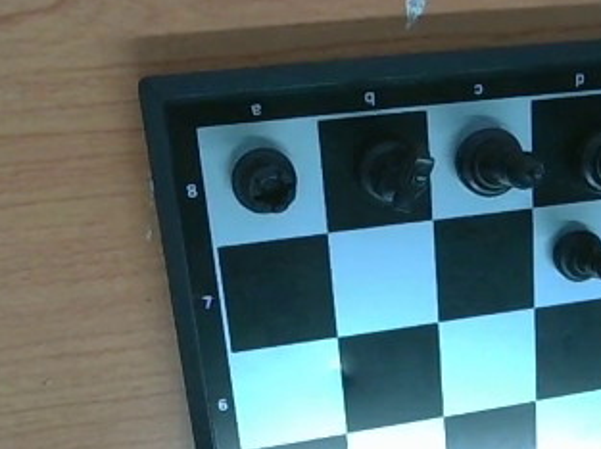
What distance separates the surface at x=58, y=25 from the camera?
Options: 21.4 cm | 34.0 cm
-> 21.4 cm
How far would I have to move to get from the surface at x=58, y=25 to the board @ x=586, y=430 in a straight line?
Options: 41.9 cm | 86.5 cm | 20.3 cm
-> 20.3 cm
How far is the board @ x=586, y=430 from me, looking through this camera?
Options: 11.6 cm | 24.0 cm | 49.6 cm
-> 24.0 cm
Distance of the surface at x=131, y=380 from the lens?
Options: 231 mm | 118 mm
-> 231 mm
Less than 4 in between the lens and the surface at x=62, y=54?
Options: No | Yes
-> No
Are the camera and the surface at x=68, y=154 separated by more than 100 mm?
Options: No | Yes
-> Yes
